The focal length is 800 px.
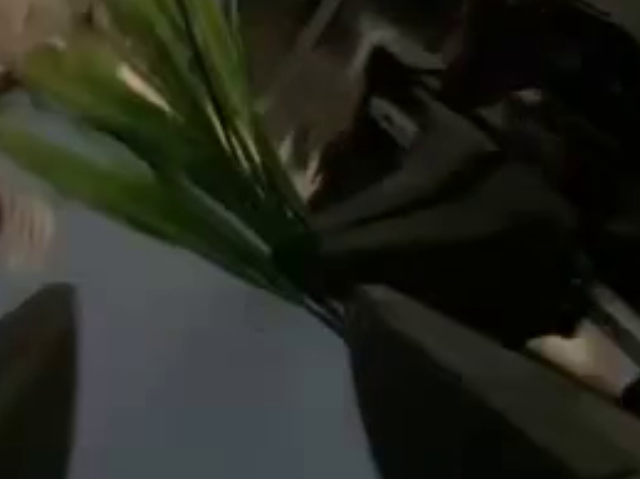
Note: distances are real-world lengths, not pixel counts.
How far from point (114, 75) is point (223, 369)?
0.517 meters

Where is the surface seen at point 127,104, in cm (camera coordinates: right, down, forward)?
(-4.4, -3.1, 17.8)

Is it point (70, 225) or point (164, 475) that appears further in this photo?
point (70, 225)

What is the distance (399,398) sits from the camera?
9.6 centimetres

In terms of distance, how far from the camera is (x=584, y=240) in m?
0.258

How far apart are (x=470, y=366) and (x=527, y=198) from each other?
17.0cm

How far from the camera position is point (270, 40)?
380.2 cm

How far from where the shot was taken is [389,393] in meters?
0.098

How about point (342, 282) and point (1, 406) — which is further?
point (342, 282)

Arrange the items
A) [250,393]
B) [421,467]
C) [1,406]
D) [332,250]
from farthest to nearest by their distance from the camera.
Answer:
1. [250,393]
2. [332,250]
3. [421,467]
4. [1,406]

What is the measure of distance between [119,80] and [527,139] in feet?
0.477

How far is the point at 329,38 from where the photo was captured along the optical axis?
308.9cm

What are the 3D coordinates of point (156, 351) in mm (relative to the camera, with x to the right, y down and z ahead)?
(-132, 91, 640)

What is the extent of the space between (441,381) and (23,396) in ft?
0.135

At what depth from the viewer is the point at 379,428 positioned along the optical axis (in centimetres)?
10.2

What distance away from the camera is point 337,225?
0.249 meters

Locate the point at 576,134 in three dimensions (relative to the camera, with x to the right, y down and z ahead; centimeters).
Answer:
(7.8, -3.3, 26.9)

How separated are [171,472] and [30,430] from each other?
510 millimetres

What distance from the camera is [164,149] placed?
0.188 metres

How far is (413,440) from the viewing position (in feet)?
0.305

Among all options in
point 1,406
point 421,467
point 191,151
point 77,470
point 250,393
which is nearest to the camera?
point 1,406

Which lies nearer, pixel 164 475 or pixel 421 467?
pixel 421 467

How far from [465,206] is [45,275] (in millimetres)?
466
